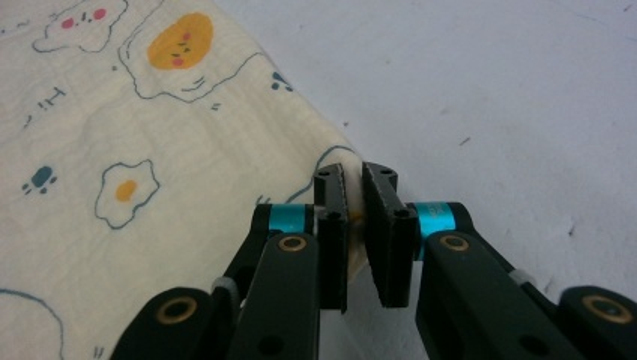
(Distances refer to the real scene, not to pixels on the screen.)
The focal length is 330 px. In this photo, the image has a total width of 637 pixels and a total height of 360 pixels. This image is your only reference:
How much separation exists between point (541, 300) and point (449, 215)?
0.025 metres

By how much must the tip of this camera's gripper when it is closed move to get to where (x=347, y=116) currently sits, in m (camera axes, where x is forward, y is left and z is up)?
(0.019, -0.003, 0.032)

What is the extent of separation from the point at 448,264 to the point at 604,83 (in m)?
0.107

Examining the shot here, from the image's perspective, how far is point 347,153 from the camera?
10.1 centimetres

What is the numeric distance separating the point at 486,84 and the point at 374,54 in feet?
0.156

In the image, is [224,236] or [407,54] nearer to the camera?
[224,236]

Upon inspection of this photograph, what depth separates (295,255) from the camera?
0.064m

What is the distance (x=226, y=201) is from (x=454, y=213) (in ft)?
0.221

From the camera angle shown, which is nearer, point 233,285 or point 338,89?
point 233,285

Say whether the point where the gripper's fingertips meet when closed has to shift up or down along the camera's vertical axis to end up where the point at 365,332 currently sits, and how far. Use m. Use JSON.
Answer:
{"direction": "down", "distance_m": 0.038}

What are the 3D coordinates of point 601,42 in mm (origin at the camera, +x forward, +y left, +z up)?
(123, -108, 52)

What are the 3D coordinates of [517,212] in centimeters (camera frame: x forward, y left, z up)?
(10.2, -6.3, -1.0)

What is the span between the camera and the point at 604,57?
12.0cm

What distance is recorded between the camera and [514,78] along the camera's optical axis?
0.124 meters

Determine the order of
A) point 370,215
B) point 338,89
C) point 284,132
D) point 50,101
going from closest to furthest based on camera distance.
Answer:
point 370,215, point 284,132, point 338,89, point 50,101

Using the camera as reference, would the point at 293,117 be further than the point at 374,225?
Yes

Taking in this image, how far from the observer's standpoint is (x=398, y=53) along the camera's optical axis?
0.141 m

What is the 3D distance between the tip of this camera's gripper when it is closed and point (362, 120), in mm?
35

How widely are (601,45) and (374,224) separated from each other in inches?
4.66

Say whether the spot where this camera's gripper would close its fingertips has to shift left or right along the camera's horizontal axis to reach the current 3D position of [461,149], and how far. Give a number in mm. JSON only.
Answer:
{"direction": "right", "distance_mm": 42}

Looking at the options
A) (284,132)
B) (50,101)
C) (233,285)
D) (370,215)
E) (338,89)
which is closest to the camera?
(233,285)

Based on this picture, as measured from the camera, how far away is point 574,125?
0.364 ft

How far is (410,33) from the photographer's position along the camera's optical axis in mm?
145

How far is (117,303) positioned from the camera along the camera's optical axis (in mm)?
97

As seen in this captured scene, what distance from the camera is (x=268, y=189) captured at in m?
0.103

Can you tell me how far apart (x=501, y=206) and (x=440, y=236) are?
0.154ft

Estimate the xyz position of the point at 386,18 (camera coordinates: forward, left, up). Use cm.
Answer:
(15.2, -3.2, 7.5)
